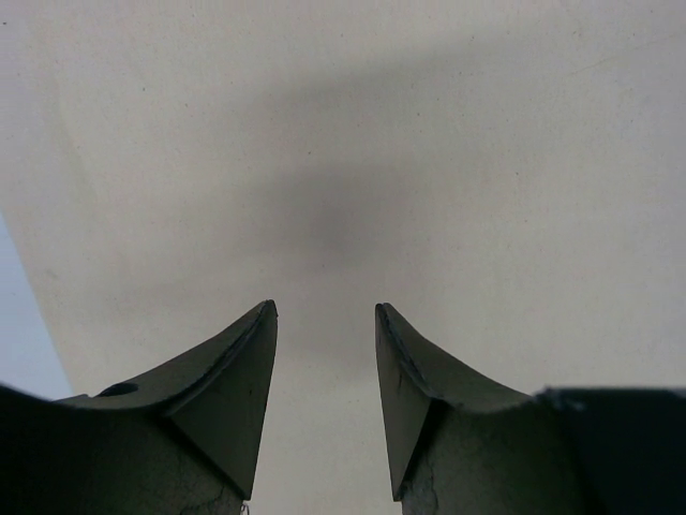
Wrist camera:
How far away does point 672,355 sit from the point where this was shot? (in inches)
8.9 in
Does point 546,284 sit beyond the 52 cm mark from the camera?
No
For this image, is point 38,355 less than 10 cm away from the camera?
No
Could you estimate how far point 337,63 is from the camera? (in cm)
18.5 cm
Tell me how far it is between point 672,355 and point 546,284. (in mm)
86 mm
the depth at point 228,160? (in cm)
19.5 cm
